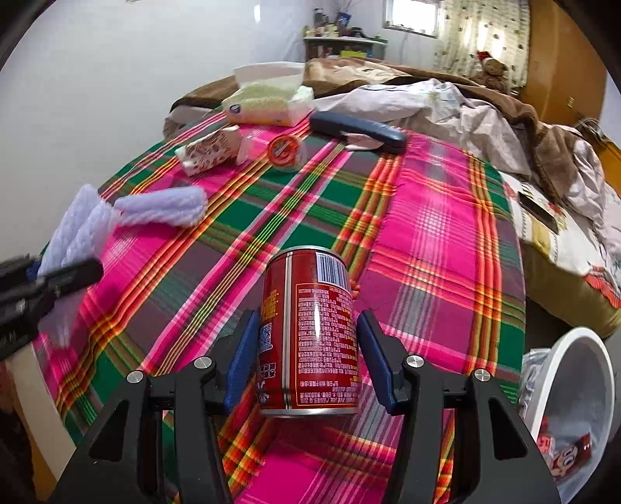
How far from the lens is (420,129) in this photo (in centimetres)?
48.7

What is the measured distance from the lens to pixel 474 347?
131mm

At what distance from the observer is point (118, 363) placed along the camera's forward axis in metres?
0.127

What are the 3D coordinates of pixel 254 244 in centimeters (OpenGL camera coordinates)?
(-4.1, 1.2, -19.5)

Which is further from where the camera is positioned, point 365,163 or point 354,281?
point 365,163

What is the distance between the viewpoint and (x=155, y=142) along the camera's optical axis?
1080 mm

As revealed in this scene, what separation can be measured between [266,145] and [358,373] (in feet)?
0.994

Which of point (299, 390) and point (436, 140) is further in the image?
point (436, 140)

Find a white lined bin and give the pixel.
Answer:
(575,388)

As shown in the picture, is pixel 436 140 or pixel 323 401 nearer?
pixel 323 401

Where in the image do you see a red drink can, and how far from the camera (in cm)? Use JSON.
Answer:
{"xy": [310, 329], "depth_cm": 9.7}

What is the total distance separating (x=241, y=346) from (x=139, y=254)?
175 millimetres

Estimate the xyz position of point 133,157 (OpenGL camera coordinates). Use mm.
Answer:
(-948, 559, -994)

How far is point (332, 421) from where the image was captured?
11.3 cm

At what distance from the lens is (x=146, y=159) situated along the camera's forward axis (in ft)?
1.037

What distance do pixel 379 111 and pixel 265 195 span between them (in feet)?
1.346

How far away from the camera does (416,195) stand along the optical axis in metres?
0.228

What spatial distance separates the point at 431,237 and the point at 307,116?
1.000ft

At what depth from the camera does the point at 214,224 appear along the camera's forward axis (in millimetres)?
211
